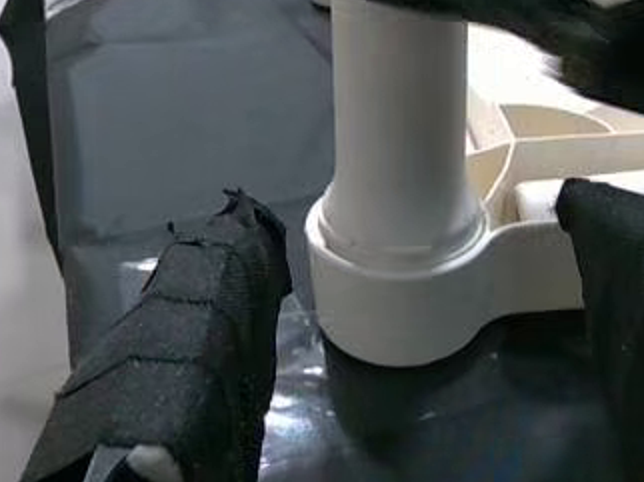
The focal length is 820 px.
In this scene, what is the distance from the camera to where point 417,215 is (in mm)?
220

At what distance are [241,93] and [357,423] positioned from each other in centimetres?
22.4

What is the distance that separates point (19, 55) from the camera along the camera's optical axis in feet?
2.66

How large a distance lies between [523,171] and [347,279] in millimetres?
83

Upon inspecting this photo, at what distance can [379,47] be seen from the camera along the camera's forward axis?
0.20 metres

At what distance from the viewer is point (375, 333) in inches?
9.14

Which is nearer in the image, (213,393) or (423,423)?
(213,393)

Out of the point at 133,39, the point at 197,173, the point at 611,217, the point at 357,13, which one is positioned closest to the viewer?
the point at 611,217

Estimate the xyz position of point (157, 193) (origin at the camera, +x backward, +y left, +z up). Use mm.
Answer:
(-326, 65, 19)

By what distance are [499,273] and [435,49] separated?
0.07 m

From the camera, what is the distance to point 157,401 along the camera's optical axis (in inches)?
2.62

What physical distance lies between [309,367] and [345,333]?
1.4 centimetres

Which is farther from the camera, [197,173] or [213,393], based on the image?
[197,173]

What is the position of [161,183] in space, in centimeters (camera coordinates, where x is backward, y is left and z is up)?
(-33.2, 6.4, 2.4)

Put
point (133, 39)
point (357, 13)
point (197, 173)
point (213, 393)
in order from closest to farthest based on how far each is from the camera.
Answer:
point (213, 393), point (357, 13), point (197, 173), point (133, 39)

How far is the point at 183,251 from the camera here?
0.09 meters

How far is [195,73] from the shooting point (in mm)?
427

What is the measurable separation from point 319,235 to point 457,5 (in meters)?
0.10

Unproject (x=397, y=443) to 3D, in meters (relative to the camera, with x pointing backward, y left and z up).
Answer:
(-0.214, -0.020, -0.051)

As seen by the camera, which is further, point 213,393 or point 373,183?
point 373,183

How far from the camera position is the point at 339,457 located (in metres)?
0.21

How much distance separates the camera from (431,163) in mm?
214

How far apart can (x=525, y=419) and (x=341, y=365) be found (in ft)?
0.18
